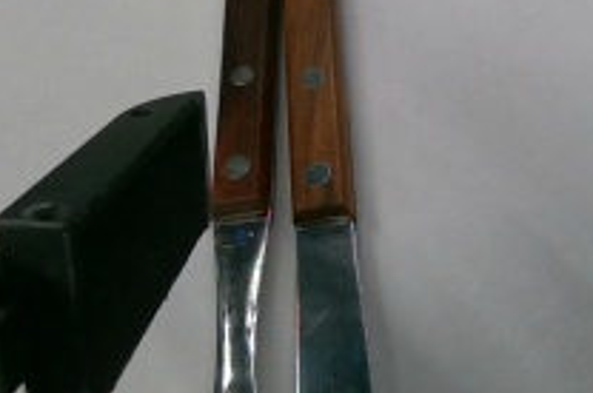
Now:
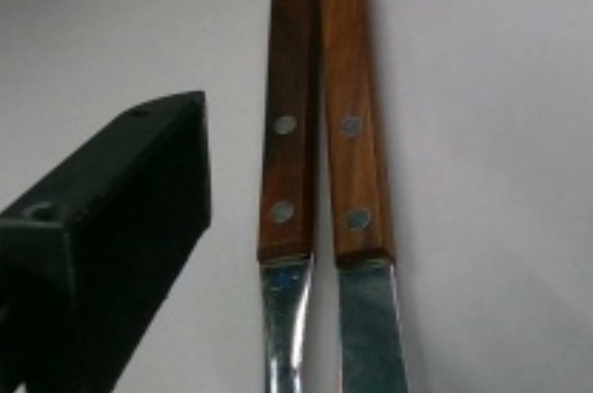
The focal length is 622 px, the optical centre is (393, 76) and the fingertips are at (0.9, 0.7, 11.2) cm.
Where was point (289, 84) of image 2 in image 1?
[247, 32]
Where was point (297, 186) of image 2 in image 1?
[255, 141]
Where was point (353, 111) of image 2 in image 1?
[314, 63]
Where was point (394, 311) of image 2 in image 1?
[354, 271]
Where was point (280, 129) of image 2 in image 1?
[237, 80]
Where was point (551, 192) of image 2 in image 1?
[521, 151]
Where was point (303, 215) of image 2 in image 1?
[260, 170]
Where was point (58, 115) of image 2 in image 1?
out of view
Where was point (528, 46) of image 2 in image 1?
[500, 0]
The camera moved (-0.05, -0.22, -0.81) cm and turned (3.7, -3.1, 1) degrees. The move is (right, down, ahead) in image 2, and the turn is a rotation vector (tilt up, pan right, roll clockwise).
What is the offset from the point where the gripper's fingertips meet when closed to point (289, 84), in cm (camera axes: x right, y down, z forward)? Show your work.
Same point in image 1: (247, 32)
Lens distortion: small
Without the rotation = (247, 32) rotated by (-3.7, 3.1, -1) degrees = (282, 75)
Disparity in y = 75 - 84 = -9 px, too small to triangulate
Depth by eye ≈ 17.4 cm
Right of the camera = (x - centre x) × depth / focal length = (289 - 393) × 17.4 / 622 = -2.9 cm
Down from the camera = (y - centre y) × depth / focal length = (84 - 76) × 17.4 / 622 = 0.2 cm
Offset = (right, down, depth) - fingertips = (-2.9, 0.2, 17.4) - (0.9, 0.7, 11.2) = (-3.8, -0.5, 6.2) cm
Between the fingers? no
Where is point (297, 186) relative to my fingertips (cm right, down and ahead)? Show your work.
Same point in image 1: (255, 141)
Lens distortion: small
Without the rotation = (255, 141) rotated by (-3.7, 3.1, -1) degrees = (290, 183)
Disparity in x = 290 - 297 = -7 px, too small to triangulate
Depth by eye ≈ 15.1 cm
Right of the camera = (x - centre x) × depth / focal length = (297 - 393) × 15.1 / 622 = -2.3 cm
Down from the camera = (y - centre y) × depth / focal length = (186 - 76) × 15.1 / 622 = 2.7 cm
Offset = (right, down, depth) - fingertips = (-2.3, 2.7, 15.1) - (0.9, 0.7, 11.2) = (-3.2, 2.0, 3.9) cm
Between the fingers? no
